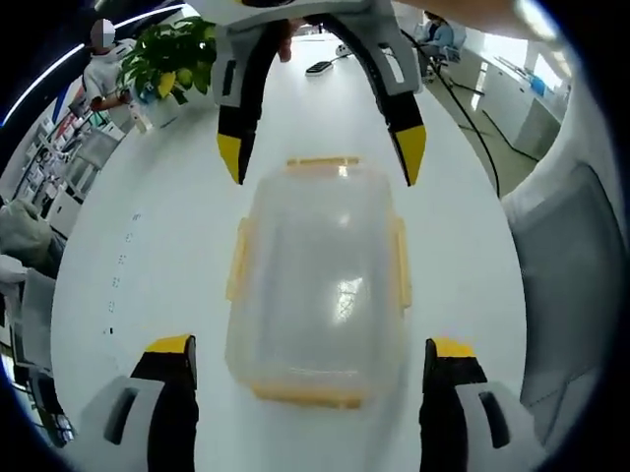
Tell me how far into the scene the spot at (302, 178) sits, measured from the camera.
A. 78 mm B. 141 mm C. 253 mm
C
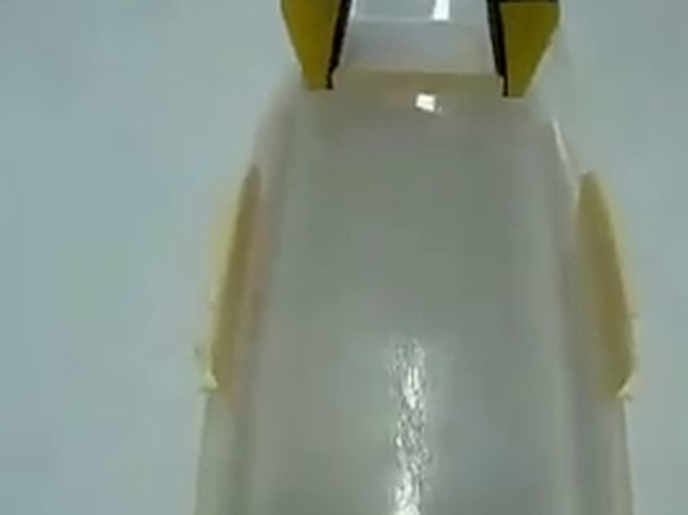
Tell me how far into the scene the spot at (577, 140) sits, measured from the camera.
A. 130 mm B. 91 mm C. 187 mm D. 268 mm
C
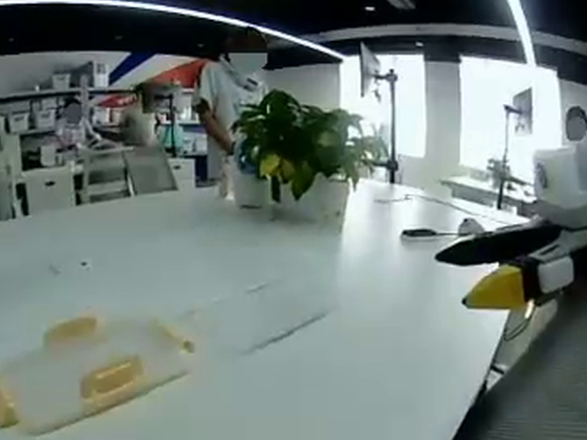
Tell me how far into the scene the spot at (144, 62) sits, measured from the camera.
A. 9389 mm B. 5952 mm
B
